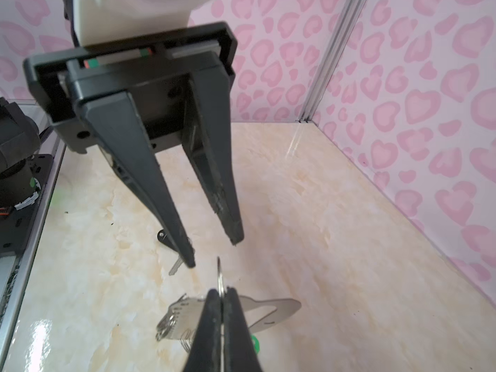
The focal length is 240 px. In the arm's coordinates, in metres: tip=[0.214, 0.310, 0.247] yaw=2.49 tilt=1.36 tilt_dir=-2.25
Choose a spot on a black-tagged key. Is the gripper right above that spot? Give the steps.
Black-tagged key: pixel (175, 268)
Going straight down, the gripper lands: below the picture
Offset right in the picture ≈ -0.024 m
Offset up in the picture ≈ 0.143 m
Picture right, in the arm's axes = (cos(yaw), sin(yaw)) = (cos(2.49), sin(2.49)) = (-0.795, 0.606)
Picture up, in the arm's axes = (-sin(yaw), cos(yaw)) = (-0.606, -0.795)
Move = offset right * picture right + offset up * picture up = -0.024 * (-0.795, 0.606) + 0.143 * (-0.606, -0.795) = (-0.068, -0.128) m
Target = tip + move = (0.214, 0.310) + (-0.068, -0.128) = (0.146, 0.182) m
Length of the move = sqrt((-0.068)^2 + (-0.128)^2) = 0.145 m
Lined up (within 0.02 m)? 0.145 >= 0.02, so no
